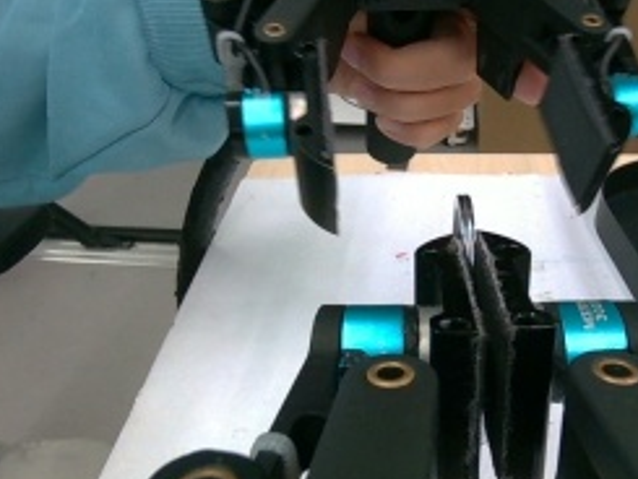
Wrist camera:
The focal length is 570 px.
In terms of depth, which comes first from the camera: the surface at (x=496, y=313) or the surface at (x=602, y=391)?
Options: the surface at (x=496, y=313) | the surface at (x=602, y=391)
the surface at (x=602, y=391)
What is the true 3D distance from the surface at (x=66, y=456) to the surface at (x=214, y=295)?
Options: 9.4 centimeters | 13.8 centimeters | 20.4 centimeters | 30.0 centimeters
20.4 centimeters
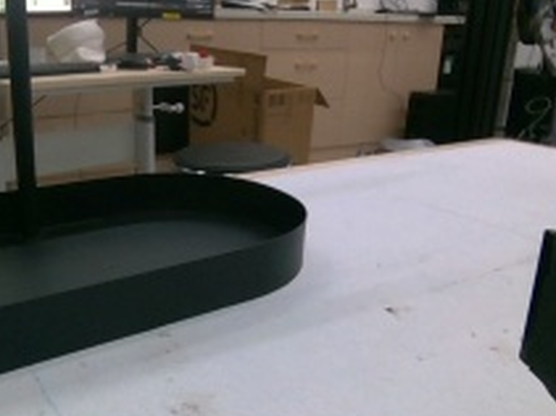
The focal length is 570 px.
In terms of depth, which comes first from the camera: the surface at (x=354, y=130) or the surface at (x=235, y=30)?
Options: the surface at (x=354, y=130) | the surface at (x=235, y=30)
the surface at (x=235, y=30)
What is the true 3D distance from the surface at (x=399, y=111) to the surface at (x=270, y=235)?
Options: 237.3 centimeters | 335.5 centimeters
335.5 centimeters
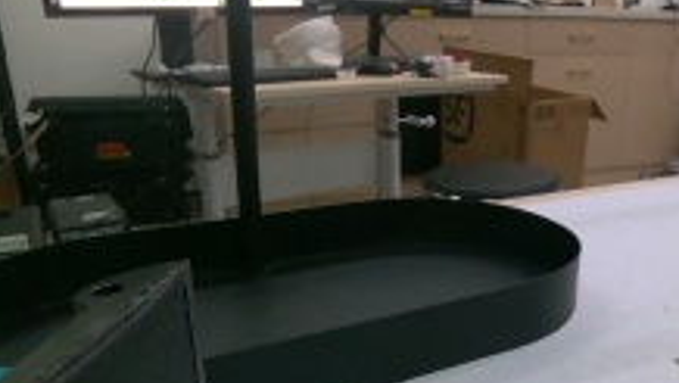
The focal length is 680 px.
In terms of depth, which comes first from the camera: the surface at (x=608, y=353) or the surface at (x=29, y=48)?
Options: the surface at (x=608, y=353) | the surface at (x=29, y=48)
the surface at (x=608, y=353)
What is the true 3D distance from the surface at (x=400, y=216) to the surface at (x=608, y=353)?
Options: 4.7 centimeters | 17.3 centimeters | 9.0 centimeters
17.3 centimeters
